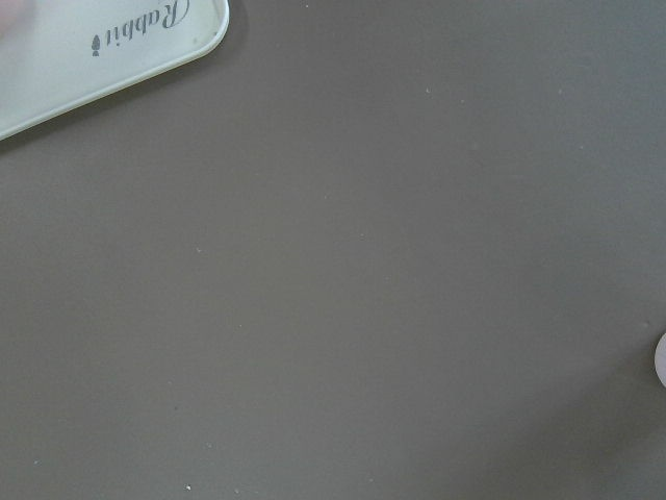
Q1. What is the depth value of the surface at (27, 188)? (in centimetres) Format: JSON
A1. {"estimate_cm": 38.7}

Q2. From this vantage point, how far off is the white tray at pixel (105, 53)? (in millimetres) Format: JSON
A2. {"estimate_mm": 379}

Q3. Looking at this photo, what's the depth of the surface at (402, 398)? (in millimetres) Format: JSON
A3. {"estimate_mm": 356}

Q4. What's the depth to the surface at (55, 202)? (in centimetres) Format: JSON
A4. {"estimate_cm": 38.5}

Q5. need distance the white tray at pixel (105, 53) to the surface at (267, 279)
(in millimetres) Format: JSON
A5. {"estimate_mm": 219}

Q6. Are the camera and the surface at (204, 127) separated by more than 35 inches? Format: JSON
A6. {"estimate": false}

